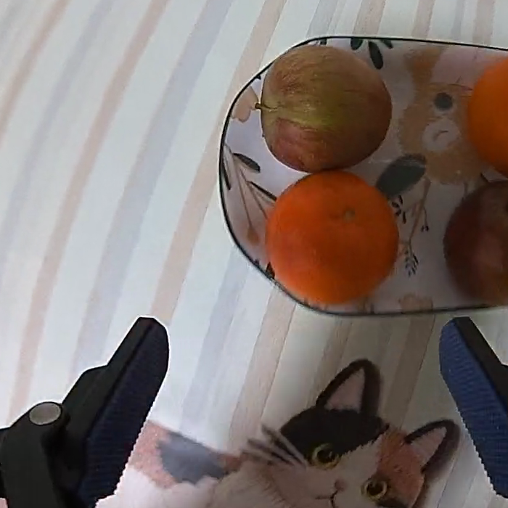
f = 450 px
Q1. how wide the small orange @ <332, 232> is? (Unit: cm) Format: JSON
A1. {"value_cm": 6.1}

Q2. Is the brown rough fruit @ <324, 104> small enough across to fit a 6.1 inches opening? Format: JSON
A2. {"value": true}

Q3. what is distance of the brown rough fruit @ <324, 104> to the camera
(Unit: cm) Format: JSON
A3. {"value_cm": 19.8}

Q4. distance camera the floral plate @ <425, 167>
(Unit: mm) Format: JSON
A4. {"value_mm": 260}

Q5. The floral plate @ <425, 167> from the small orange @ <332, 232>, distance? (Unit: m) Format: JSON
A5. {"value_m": 0.096}

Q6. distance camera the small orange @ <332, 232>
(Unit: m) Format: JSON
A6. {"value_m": 0.194}

